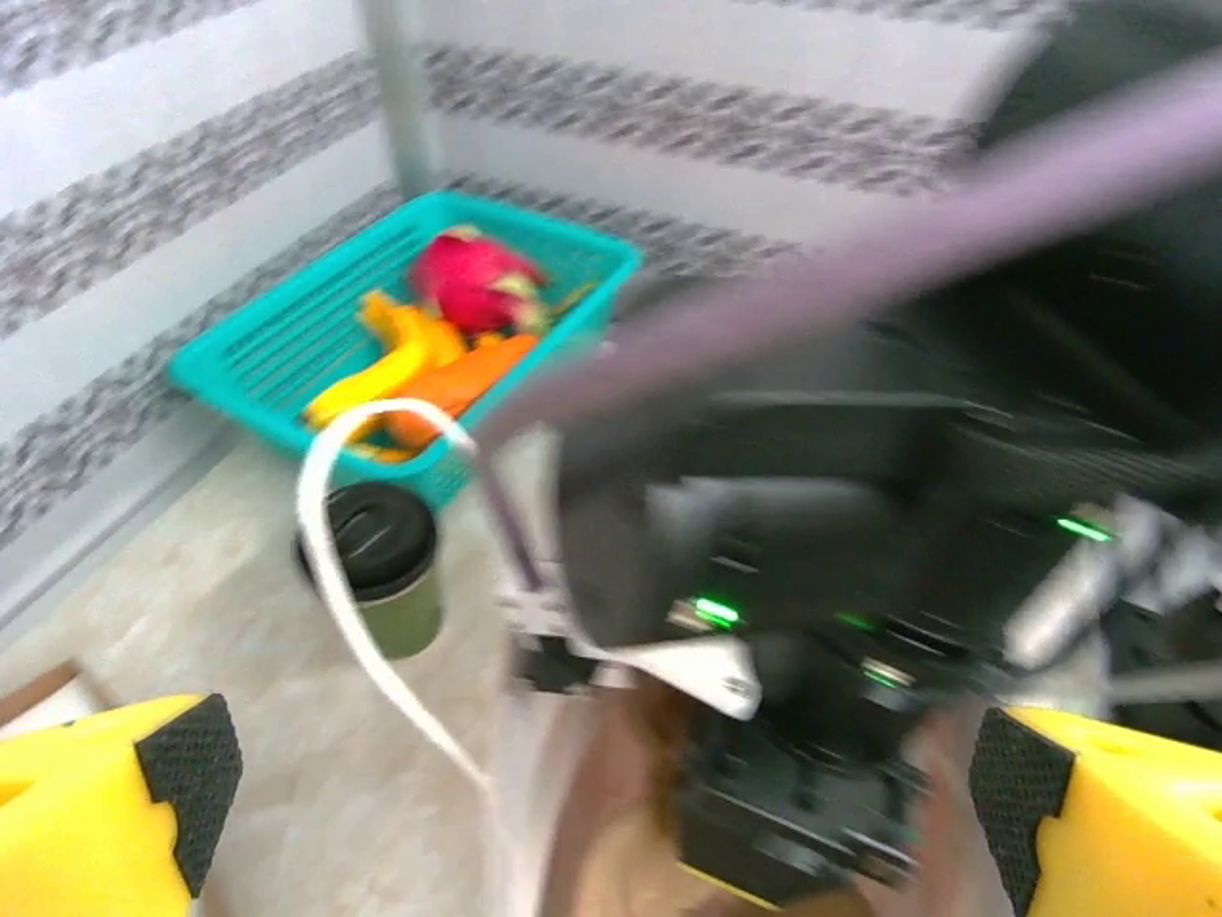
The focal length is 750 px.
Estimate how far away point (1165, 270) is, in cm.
11.3
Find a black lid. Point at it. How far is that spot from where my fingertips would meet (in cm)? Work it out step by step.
Where the fingertips would meet: at (604, 739), depth ~ 9.4 cm
Black lid: at (384, 526), depth ~ 45.5 cm
Ahead = object depth - fingertip depth = 45.5 - 9.4 = 36.1 cm
Right of the fingertips ~ -13.0 cm
Down from the fingertips ~ 0.3 cm
Straight-line distance = sqrt(ahead**2 + right**2 + down**2) = sqrt(36.1**2 + (-13.0)**2 + 0.3**2) = 38.4 cm
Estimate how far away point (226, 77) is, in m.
0.610
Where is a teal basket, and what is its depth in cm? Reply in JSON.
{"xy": [256, 367], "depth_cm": 66.6}
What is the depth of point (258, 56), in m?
0.631
